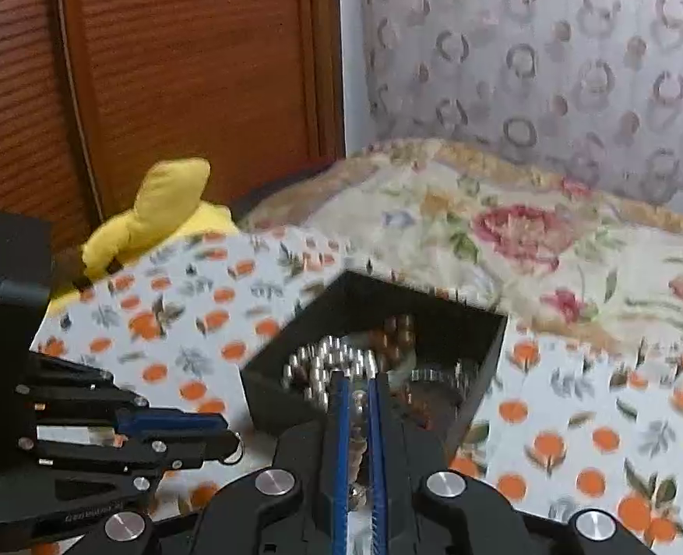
Input: Could you figure out which of the surface at (330, 164) and the surface at (381, 457) is farther away?
Output: The surface at (330, 164).
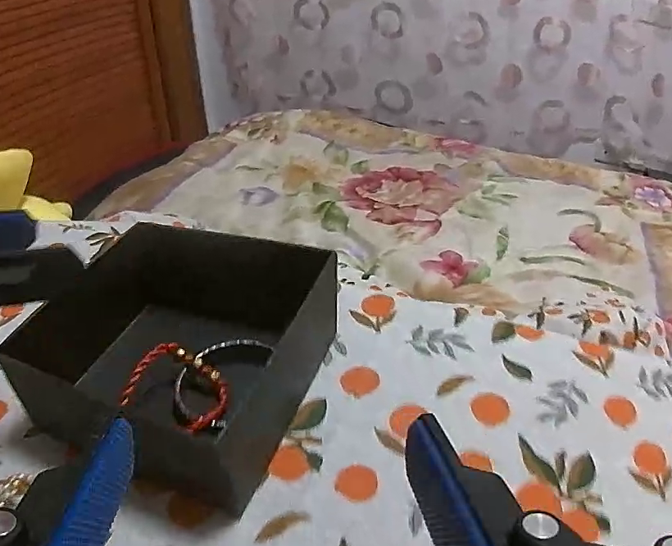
Input: Could you figure out which of the surface at (585, 315) and the surface at (233, 202) is farther away?
Output: The surface at (233, 202).
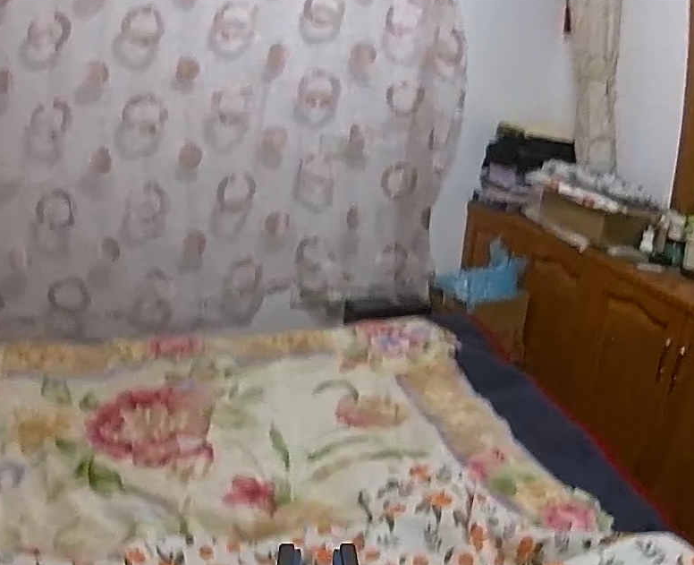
Input: Could you figure out which of the surface at (355, 340) and the surface at (195, 217) is farther away?
Output: The surface at (195, 217).
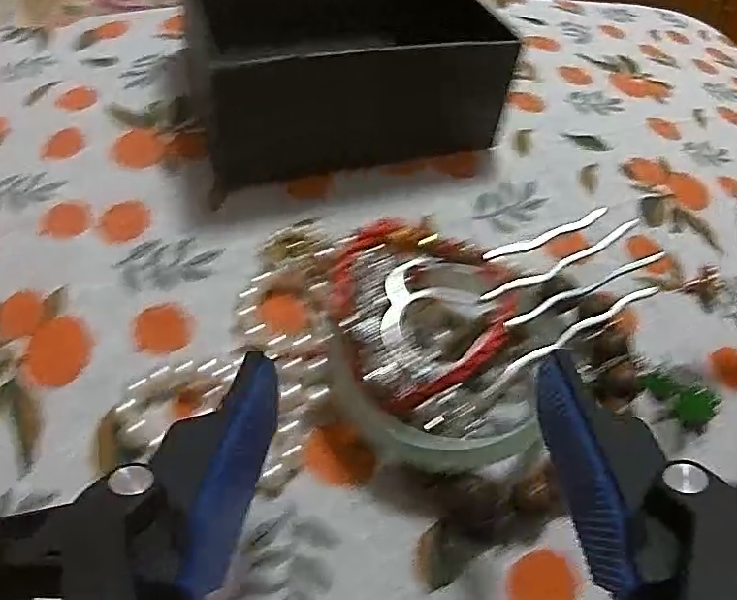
Input: Could you figure out which of the surface at (636, 482) and the surface at (57, 472) is farther away?
Output: The surface at (57, 472).
